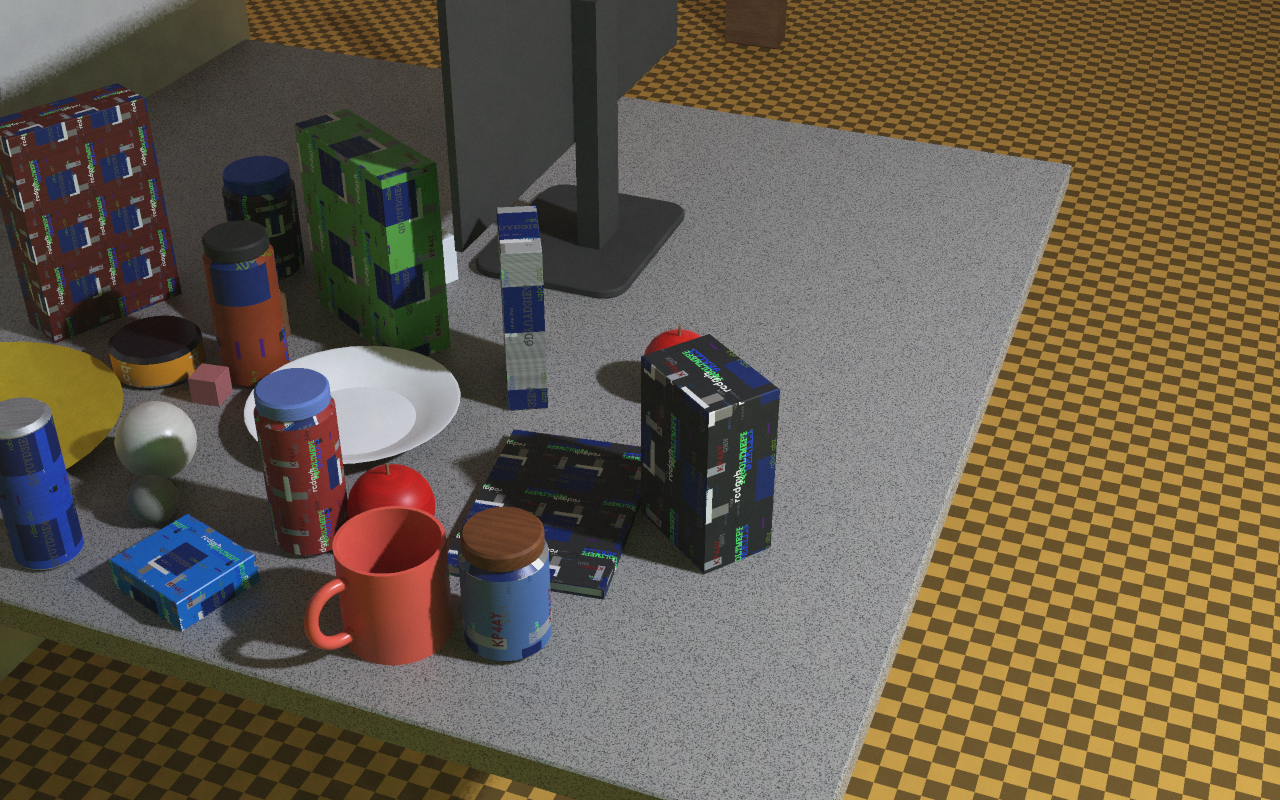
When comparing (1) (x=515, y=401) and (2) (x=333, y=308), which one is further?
(2) (x=333, y=308)

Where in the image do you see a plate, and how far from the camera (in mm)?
[380,398], 1418 mm

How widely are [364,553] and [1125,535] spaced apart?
4.630 ft

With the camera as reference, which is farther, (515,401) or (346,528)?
(515,401)

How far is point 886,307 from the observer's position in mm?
1566

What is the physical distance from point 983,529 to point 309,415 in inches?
52.37

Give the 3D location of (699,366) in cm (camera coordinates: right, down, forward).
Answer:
(4.6, -2.6, 118.5)

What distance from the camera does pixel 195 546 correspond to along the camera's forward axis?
1.201 m

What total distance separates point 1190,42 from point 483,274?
2862 millimetres

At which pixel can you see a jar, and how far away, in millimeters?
[301, 459], 1176 millimeters

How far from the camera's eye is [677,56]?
3.815 meters

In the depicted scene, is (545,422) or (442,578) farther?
(545,422)

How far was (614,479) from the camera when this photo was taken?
1304 millimetres

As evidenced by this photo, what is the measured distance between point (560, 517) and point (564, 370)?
24.0 cm

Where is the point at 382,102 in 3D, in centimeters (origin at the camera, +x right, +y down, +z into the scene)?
(-33.4, -38.6, 200.8)

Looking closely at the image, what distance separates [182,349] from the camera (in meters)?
1.431

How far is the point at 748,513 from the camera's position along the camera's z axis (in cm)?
120.8

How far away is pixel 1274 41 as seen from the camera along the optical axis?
390.3 cm

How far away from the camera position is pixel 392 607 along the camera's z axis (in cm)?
110.0
